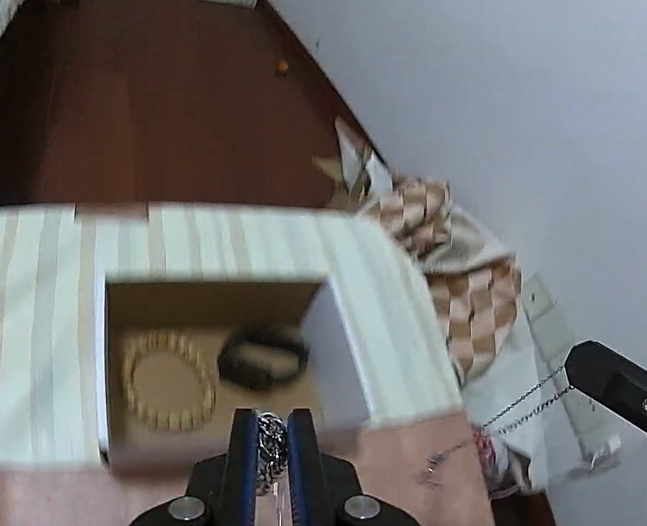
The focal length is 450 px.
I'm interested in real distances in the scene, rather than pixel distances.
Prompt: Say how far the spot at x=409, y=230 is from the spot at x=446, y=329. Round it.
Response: Just about 8 inches.

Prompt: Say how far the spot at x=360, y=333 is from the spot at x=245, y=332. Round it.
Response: Just about 5 inches.

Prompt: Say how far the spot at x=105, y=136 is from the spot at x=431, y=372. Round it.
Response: Just about 43 inches.

